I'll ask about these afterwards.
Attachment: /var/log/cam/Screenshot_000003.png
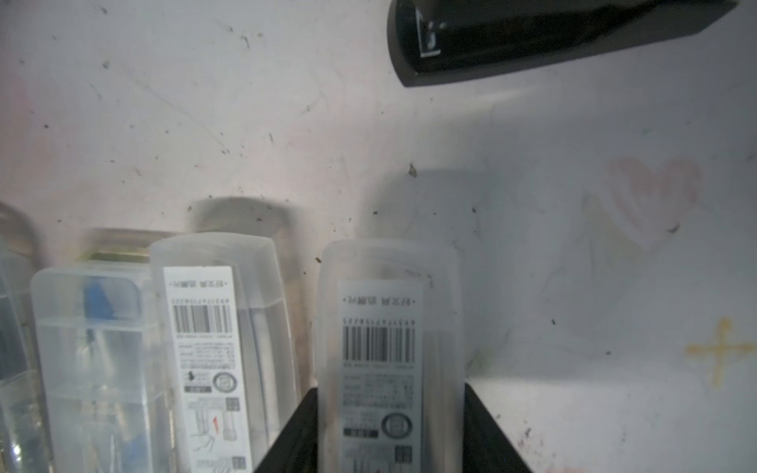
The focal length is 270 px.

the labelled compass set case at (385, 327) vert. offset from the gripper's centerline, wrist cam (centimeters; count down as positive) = -4
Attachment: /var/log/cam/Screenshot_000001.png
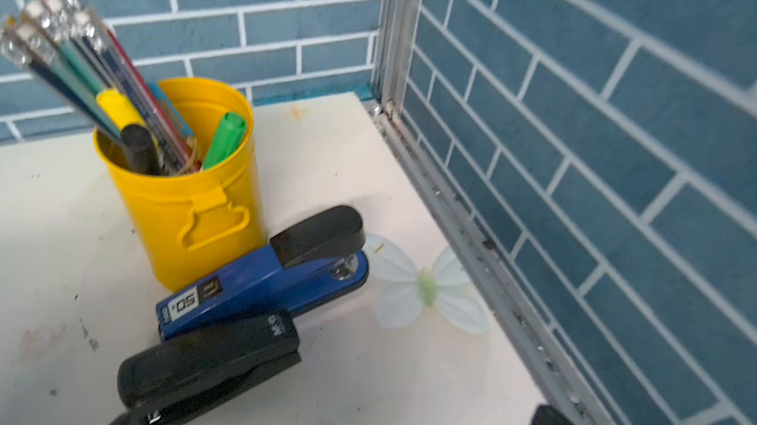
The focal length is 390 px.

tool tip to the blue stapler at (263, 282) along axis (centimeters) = 14
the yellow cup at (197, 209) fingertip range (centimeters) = 15
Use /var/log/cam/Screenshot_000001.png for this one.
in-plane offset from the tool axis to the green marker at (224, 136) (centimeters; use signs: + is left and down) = (6, -2)
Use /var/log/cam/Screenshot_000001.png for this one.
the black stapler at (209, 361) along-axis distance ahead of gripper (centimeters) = 9
